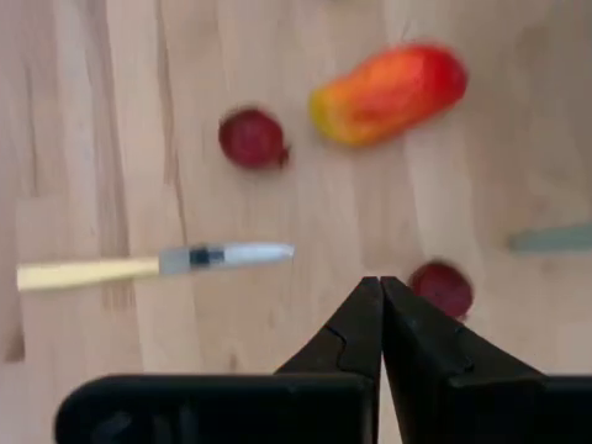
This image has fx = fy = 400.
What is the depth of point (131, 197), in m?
0.331
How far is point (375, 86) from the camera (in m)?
0.284
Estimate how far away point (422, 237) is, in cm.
32.8
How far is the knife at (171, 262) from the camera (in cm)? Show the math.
True size: about 22.4 cm
Edge pixels: (16, 279), (293, 249)
Size in the image = sqrt((293 - 16)^2 + (279 - 249)^2) = 279 px
Depth = focal length * true size / size in the image = 400 * 22.4 / 279 = 32.1 cm
